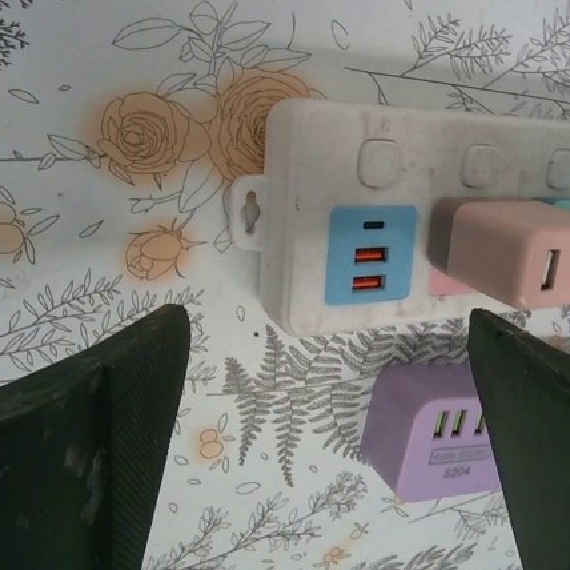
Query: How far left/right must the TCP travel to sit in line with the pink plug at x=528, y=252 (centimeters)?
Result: From here, 5.7 cm right.
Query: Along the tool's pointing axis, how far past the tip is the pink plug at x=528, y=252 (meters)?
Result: It's 0.014 m.
